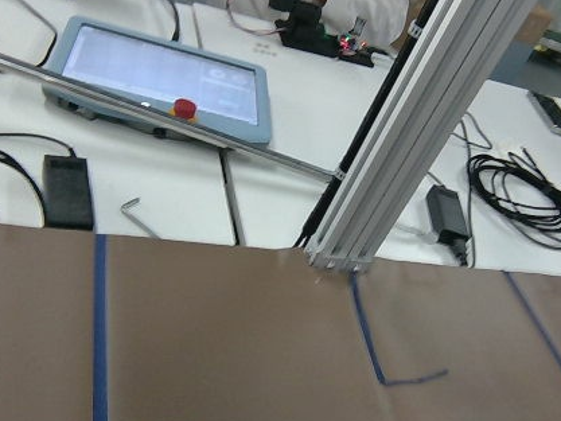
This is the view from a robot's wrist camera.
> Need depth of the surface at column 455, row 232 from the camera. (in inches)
It's 34.3 inches away.
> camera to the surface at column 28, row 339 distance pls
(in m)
It's 0.488 meters away.
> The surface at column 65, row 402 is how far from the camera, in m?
Looks like 0.463 meters.
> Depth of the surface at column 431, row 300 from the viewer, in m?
The camera is 0.672 meters from the surface at column 431, row 300.
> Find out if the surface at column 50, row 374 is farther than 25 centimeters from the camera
Yes.
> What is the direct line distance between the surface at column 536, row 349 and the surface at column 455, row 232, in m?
approx 0.235 meters
